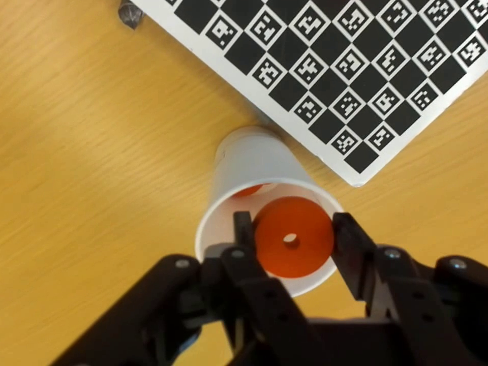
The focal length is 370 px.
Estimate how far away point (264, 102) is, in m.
0.26
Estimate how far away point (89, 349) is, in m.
0.08
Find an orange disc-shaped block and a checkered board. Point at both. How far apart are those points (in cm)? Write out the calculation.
Orange disc-shaped block: at (293, 222), depth ≈ 16.2 cm
Checkered board: at (352, 67), depth ≈ 25.3 cm
Gap in the image plane ≈ 11.1 cm
Depth gap = 25.3 - 16.2 = 9.1 cm
Total distance = √(gap in the image plane² + depth gap²) = √(11.1² + 9.1²) = 14.4 cm
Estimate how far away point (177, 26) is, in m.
0.23
